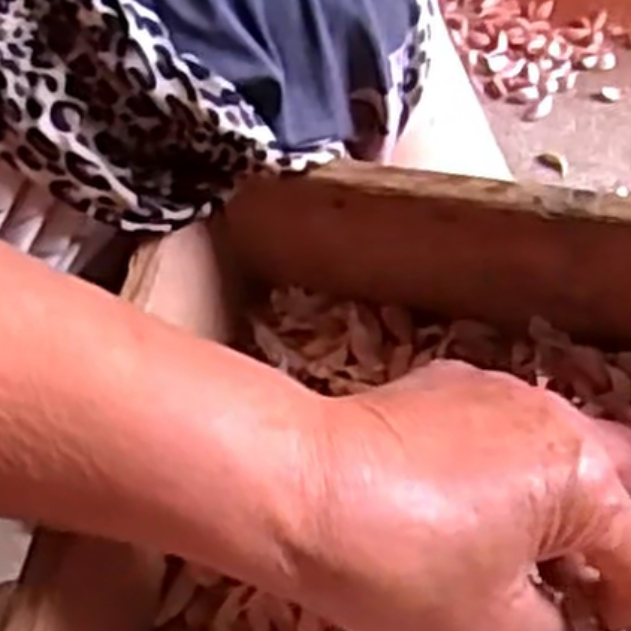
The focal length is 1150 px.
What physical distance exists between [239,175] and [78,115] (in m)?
0.06

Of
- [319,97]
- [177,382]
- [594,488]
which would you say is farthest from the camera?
[319,97]

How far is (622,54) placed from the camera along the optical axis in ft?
2.91

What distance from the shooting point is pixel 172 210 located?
0.37 metres

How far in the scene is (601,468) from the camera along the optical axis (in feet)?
1.12

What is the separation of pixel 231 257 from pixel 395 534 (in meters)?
0.15

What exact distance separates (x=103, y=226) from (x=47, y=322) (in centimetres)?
7.0

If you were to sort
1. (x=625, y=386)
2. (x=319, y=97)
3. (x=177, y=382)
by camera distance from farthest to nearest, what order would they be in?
(x=625, y=386) > (x=319, y=97) > (x=177, y=382)

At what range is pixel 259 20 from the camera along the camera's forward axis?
0.35 meters

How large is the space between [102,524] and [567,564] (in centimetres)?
16.9

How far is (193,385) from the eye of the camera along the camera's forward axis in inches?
12.20

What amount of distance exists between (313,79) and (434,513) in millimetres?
143

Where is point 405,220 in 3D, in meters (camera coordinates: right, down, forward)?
(0.030, -0.032, 0.384)

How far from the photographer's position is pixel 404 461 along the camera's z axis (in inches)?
13.00

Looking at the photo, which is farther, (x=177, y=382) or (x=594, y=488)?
(x=594, y=488)

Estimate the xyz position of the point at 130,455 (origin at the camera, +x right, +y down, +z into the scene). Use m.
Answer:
(-0.045, 0.034, 0.299)

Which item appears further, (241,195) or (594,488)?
(241,195)

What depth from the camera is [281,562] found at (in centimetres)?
31.7

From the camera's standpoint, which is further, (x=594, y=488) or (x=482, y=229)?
(x=482, y=229)

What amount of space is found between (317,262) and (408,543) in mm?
139

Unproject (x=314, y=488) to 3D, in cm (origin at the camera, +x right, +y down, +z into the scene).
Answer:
(0.0, 4.5, 31.4)

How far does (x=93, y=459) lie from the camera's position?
29.9 centimetres

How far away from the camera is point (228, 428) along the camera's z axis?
30.9cm
